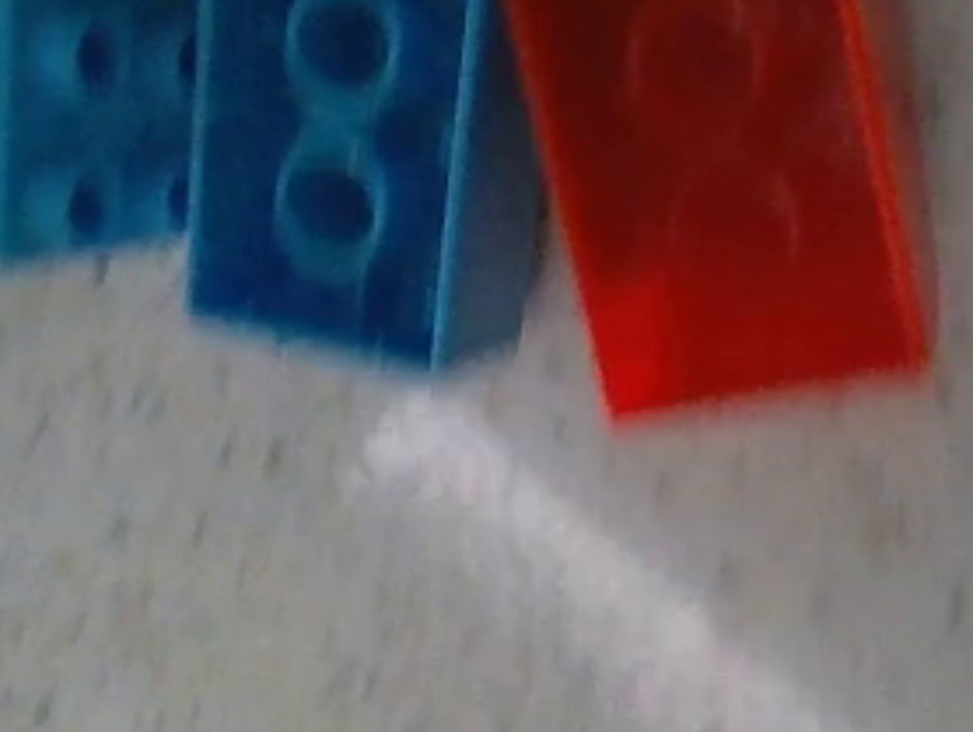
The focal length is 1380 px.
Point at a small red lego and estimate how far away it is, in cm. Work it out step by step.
Location: (701, 15)
Opposite edges: (550, 177), (900, 90)
Span in the image = sqrt((900 - 550)**2 + (177 - 90)**2) = 361 px
True span ~ 3.3 cm
Depth = focal length * true span / span in the image = 1380 * 3.3 / 361 = 12.6 cm
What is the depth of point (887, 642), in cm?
15.4
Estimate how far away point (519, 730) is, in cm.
17.3
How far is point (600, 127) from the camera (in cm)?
12.8
